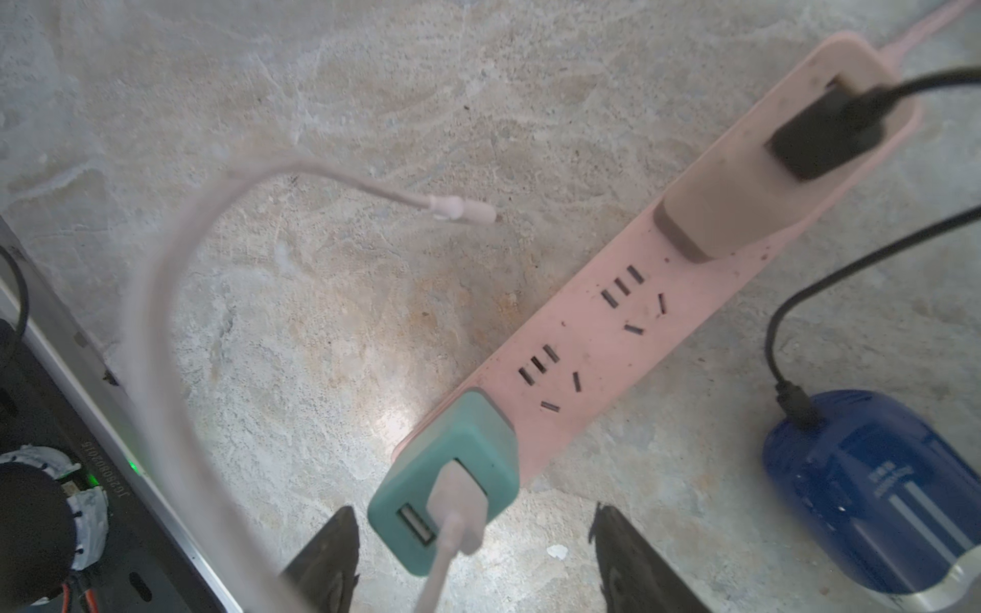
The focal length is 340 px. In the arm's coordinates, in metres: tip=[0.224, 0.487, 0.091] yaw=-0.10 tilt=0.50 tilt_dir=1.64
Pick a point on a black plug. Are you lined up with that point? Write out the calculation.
Black plug: at (836, 128)
Spot straight below the gripper: (477, 521)
Gap right in the picture ~ 0.074 m
Gap up in the picture ~ 0.087 m
Picture right, in the arm's axes = (cos(yaw), sin(yaw)) = (cos(-0.10), sin(-0.10)) = (0.995, -0.100)
Picture up, in the arm's axes = (-sin(yaw), cos(yaw)) = (0.100, 0.995)
Move = gap right * picture right + gap up * picture up = 0.074 * (0.995, -0.100) + 0.087 * (0.100, 0.995) = (0.082, 0.079) m
New position = tip + move = (0.224, 0.487) + (0.082, 0.079) = (0.306, 0.566) m
Distance to move = sqrt(0.082**2 + 0.079**2) = 0.114 m
Lined up (within 0.02 m)? 0.114 >= 0.02, so no
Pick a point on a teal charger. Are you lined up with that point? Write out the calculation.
Teal charger: at (471, 437)
Spot straight below the gripper: (477, 521)
Gap right in the picture ~ -0.001 m
Gap up in the picture ~ 0.022 m
Picture right, in the arm's axes = (cos(yaw), sin(yaw)) = (cos(-0.10), sin(-0.10)) = (0.995, -0.100)
Picture up, in the arm's axes = (-sin(yaw), cos(yaw)) = (0.100, 0.995)
Move = gap right * picture right + gap up * picture up = -0.001 * (0.995, -0.100) + 0.022 * (0.100, 0.995) = (0.001, 0.022) m
New position = tip + move = (0.224, 0.487) + (0.001, 0.022) = (0.225, 0.509) m
Distance to move = sqrt(0.001**2 + 0.022**2) = 0.022 m
Lined up (within 0.02 m)? 0.022 >= 0.02, so no
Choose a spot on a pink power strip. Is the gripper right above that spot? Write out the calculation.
Pink power strip: at (638, 299)
Spot straight below the gripper: (477, 521)
Gap right in the picture ~ 0.058 m
Gap up in the picture ~ 0.061 m
Picture right, in the arm's axes = (cos(yaw), sin(yaw)) = (cos(-0.10), sin(-0.10)) = (0.995, -0.100)
Picture up, in the arm's axes = (-sin(yaw), cos(yaw)) = (0.100, 0.995)
Move = gap right * picture right + gap up * picture up = 0.058 * (0.995, -0.100) + 0.061 * (0.100, 0.995) = (0.064, 0.055) m
New position = tip + move = (0.224, 0.487) + (0.064, 0.055) = (0.288, 0.542) m
Distance to move = sqrt(0.064**2 + 0.055**2) = 0.084 m
Lined up (within 0.02 m)? 0.084 >= 0.02, so no
